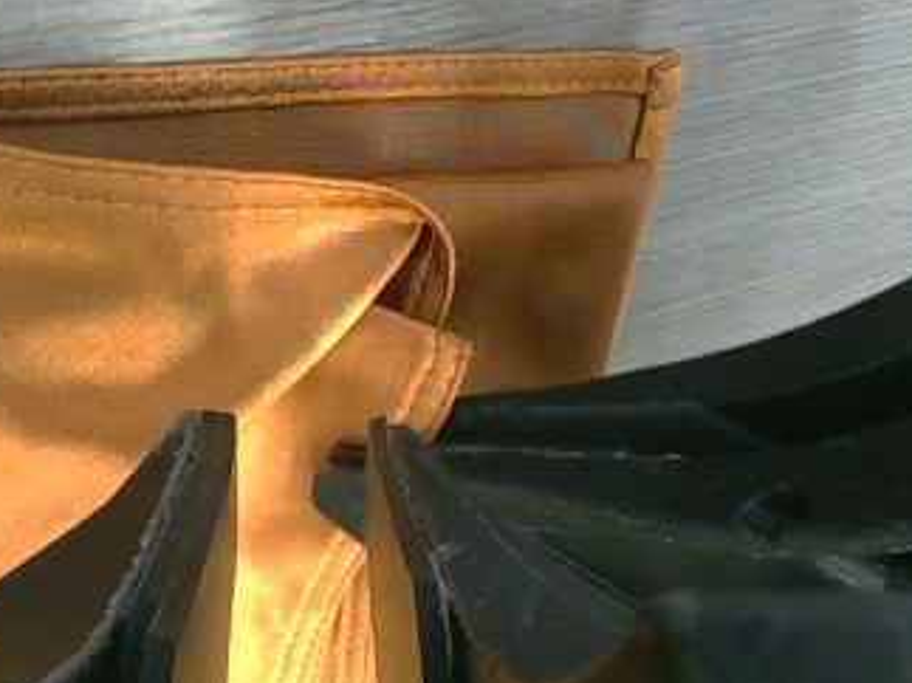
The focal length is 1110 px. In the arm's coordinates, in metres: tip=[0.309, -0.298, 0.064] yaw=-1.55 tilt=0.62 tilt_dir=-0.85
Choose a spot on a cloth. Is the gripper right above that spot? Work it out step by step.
Cloth: at (309, 249)
Where the gripper would land: (233, 366)
Gap right in the image ≈ 0.013 m
Gap up in the image ≈ 0.016 m
Image right, in the arm's axes = (cos(yaw), sin(yaw)) = (cos(-1.55), sin(-1.55)) = (0.021, -1.000)
Image up, in the arm's axes = (-sin(yaw), cos(yaw)) = (1.000, 0.021)
Move = gap right × image right + gap up × image up = 0.013 × (0.021, -1.000) + 0.016 × (1.000, 0.021) = (0.016, -0.013) m
New position = tip + move = (0.309, -0.298) + (0.016, -0.013) = (0.325, -0.311) m
Length of the move = √(0.016² + (-0.013)²) = 0.021 m
Lined up (within 0.02 m)? 0.021 ≥ 0.02, so no
